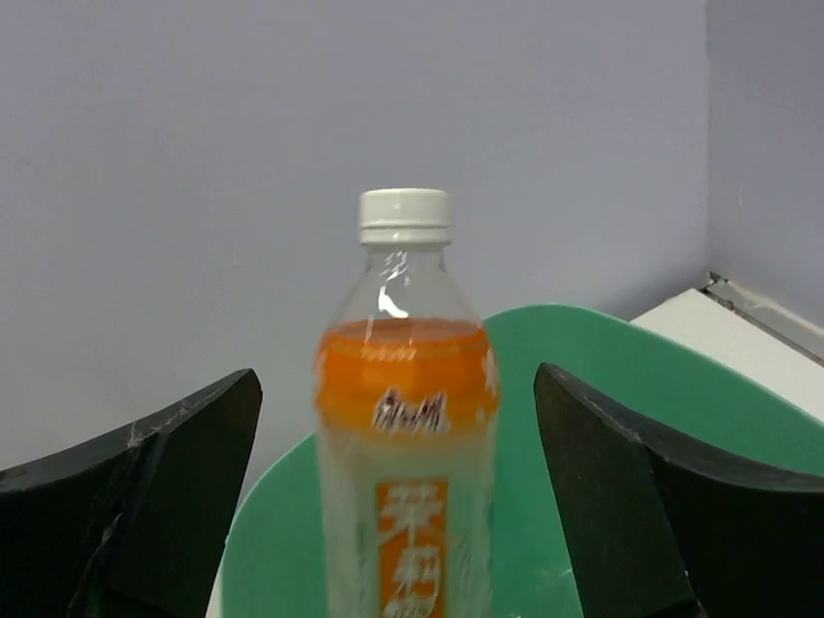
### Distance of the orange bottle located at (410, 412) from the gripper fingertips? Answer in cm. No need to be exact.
1 cm.

